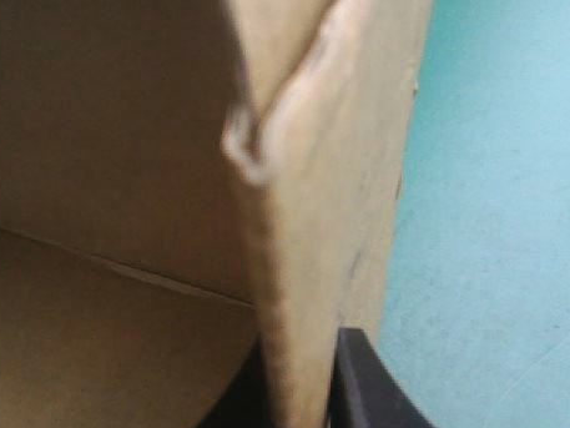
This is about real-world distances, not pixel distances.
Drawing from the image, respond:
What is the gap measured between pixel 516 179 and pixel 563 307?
7.0 centimetres

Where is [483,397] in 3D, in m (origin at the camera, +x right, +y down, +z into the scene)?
(0.080, 0.074, 0.249)

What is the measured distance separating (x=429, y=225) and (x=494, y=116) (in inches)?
3.16

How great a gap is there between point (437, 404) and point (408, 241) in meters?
0.076

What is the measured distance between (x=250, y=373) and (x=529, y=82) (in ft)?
0.975

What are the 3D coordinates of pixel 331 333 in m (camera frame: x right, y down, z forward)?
(0.008, 0.021, 0.106)

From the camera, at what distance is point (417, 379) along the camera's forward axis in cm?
25.3

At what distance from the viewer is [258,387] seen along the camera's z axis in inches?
3.72

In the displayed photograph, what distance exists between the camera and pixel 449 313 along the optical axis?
269 millimetres

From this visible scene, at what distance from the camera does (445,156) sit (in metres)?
0.315

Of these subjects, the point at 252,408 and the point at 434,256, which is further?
the point at 434,256

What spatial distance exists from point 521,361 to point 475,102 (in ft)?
0.473

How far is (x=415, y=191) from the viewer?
30.4 centimetres

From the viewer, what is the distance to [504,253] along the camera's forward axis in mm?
284

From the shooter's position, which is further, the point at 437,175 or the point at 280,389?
the point at 437,175

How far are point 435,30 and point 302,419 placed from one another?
0.318 m

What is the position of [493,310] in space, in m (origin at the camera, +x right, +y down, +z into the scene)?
(0.091, 0.042, 0.269)

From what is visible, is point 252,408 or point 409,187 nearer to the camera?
point 252,408

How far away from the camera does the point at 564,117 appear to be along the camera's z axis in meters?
0.327

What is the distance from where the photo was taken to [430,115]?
0.330 metres

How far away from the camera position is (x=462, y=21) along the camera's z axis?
0.369 m
